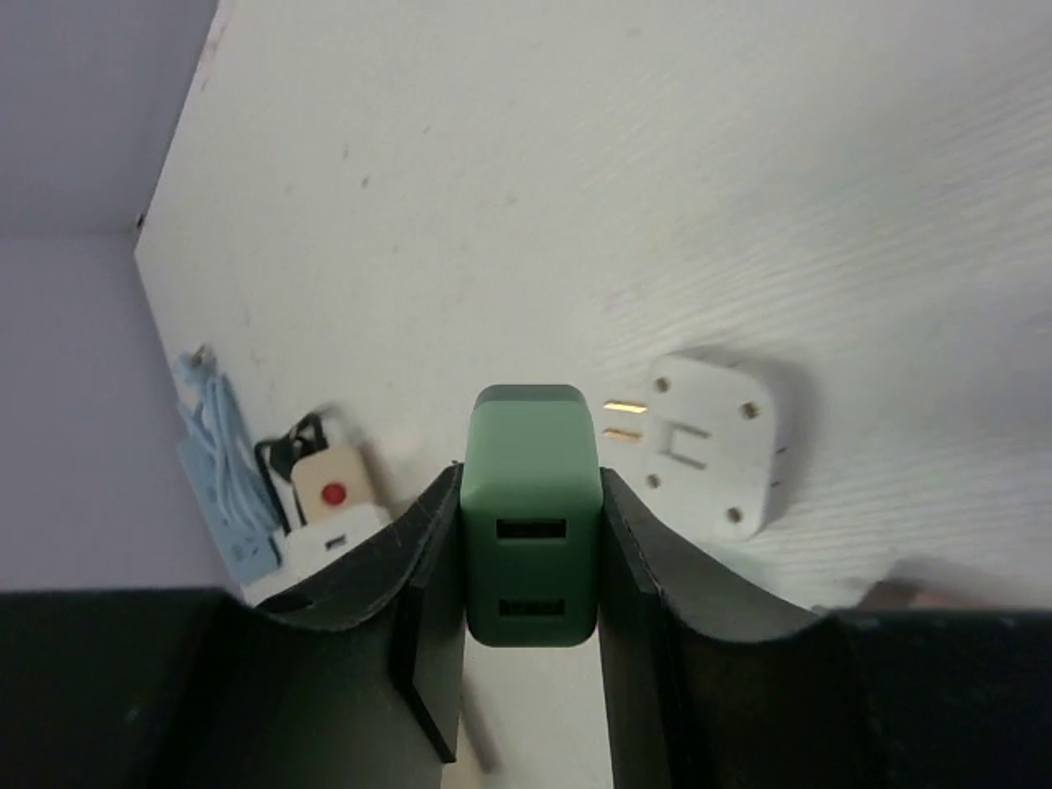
**Question:** Wider than 0.5in? I mean the mint-green USB charger. Answer yes or no.
**Answer:** Yes.

**Question:** real length of the mint-green USB charger, in inches? Round it.
**Answer:** 2in.

